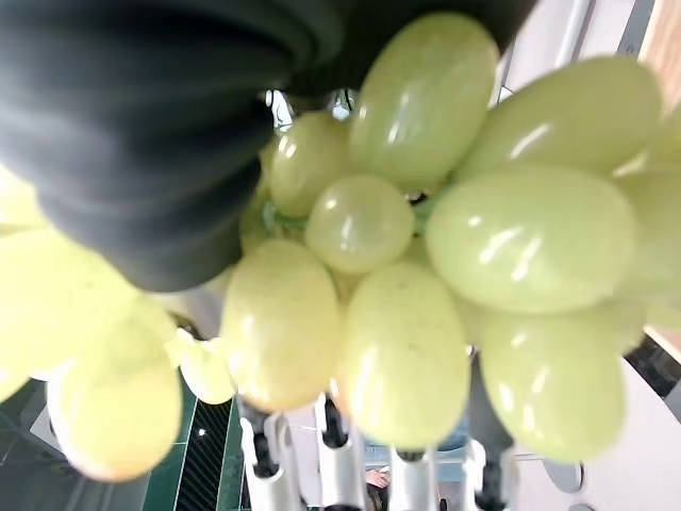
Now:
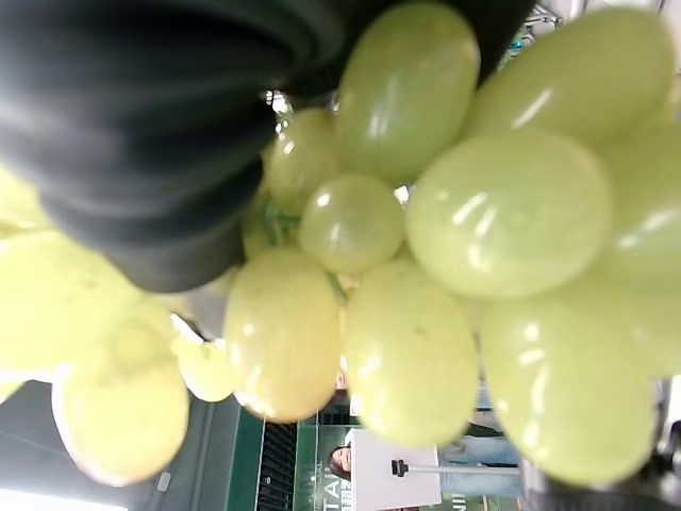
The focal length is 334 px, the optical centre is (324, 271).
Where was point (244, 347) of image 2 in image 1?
moved
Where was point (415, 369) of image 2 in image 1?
moved
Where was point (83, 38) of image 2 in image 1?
on the gripper
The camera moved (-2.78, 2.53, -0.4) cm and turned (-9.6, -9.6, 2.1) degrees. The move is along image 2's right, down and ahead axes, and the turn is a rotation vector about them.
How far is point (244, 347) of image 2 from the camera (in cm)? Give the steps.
In image 1: it moved, so can't triangulate
Depth by eye ≈ 8.0 cm
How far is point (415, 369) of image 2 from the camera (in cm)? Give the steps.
In image 1: it moved, so can't triangulate
Depth by eye ≈ 7.7 cm
